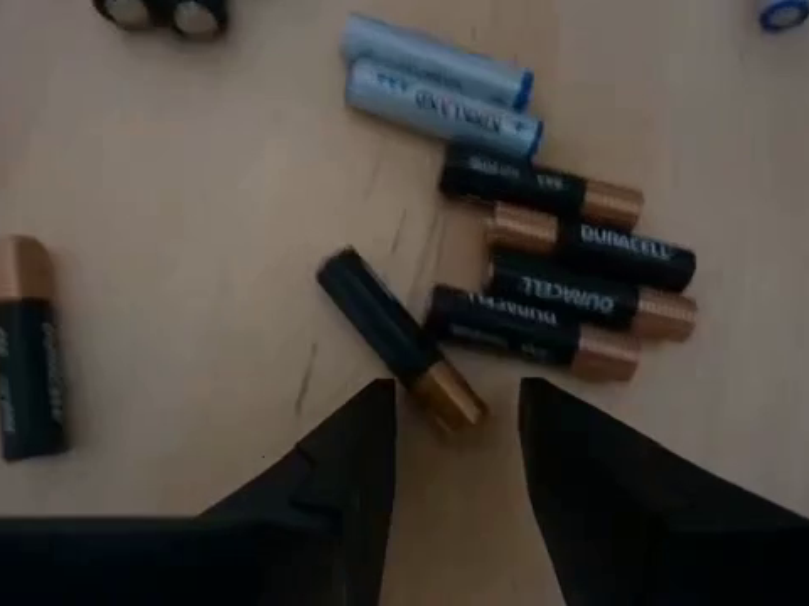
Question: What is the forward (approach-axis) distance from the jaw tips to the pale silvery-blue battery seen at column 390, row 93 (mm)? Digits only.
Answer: 27

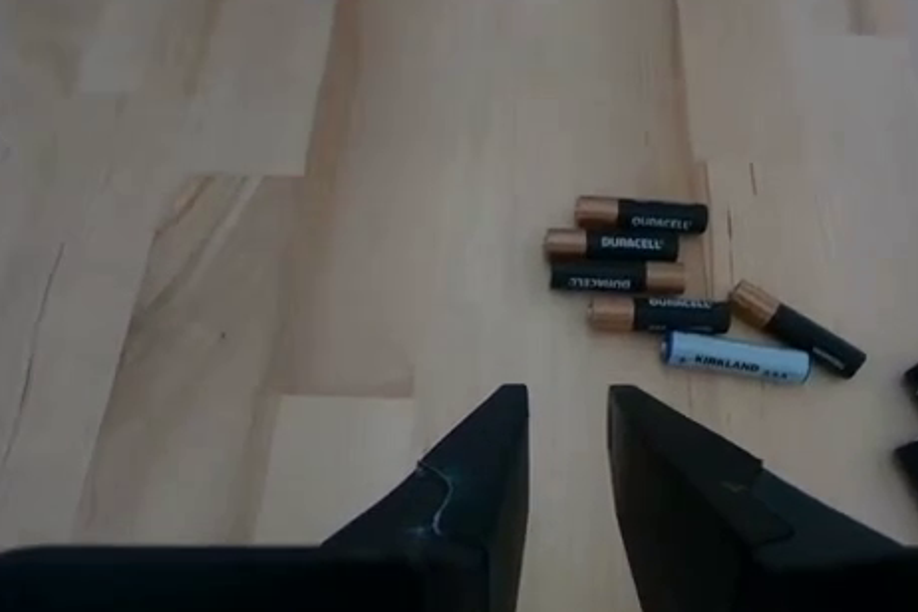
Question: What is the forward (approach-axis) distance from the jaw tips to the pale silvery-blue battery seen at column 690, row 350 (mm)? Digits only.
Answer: 81

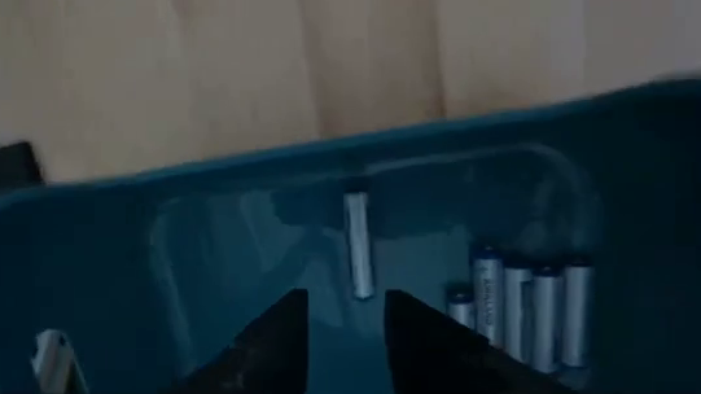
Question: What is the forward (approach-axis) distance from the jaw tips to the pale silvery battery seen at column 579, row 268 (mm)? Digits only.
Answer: 40

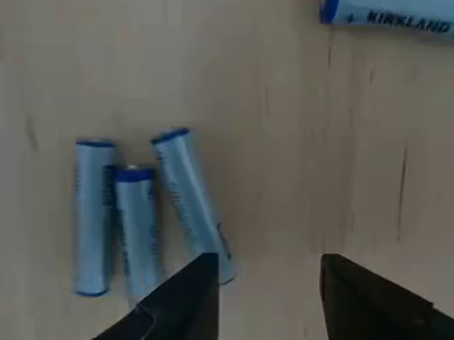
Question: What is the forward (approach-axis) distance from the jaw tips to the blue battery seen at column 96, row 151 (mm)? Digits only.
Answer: 9

